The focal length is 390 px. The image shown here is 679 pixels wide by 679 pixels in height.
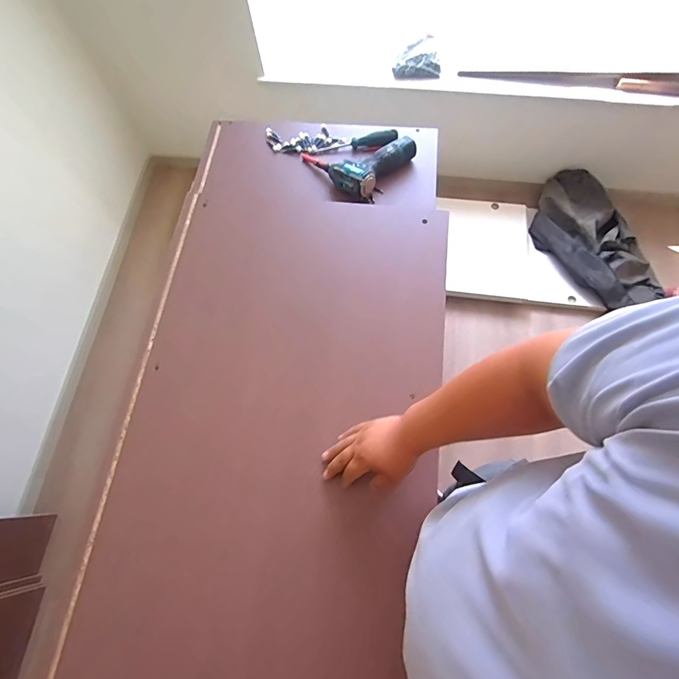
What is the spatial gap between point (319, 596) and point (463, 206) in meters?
1.532

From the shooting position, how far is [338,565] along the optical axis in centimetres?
64.7

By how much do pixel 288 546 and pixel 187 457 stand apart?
0.232 meters

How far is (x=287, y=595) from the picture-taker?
2.005 feet

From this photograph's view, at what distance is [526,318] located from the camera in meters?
1.525

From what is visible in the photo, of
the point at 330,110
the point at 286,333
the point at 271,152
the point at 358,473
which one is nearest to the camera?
the point at 358,473

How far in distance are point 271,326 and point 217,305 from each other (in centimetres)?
11.5

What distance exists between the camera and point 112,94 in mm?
1643

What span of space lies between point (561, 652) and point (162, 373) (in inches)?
28.08

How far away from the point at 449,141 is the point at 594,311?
89.4cm

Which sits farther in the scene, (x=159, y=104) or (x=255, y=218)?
(x=159, y=104)

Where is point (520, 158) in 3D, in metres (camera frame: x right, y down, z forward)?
(0.765, -0.767, 1.669)

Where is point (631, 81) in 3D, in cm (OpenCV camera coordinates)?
(99.7, -88.0, 134.9)

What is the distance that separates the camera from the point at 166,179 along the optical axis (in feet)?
6.430

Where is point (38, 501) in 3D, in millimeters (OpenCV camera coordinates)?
(-1039, 562, 1364)

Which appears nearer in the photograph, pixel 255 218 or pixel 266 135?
pixel 255 218

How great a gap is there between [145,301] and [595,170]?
1982mm

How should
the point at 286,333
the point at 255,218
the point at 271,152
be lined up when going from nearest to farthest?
the point at 286,333 → the point at 255,218 → the point at 271,152

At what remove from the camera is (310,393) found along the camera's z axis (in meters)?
0.780

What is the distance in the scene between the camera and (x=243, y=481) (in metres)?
0.699

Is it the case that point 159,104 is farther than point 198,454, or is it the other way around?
point 159,104

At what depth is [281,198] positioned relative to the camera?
35.69 inches

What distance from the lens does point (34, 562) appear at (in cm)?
130.6
